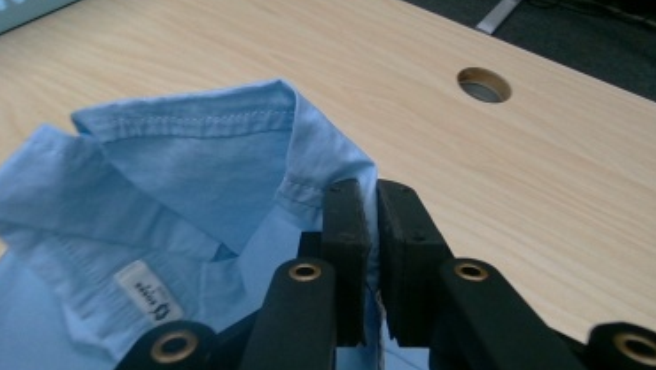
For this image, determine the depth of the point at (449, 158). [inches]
Roughly 11.1 in from the viewpoint.

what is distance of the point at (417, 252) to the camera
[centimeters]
Its depth is about 7.6 cm.

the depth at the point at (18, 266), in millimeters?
I'd estimate 204 mm.

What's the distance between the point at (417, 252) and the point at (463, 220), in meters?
About 0.187 m, straight-line.

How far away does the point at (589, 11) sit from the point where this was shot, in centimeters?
About 172.0 cm.

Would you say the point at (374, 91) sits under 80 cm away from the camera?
Yes.

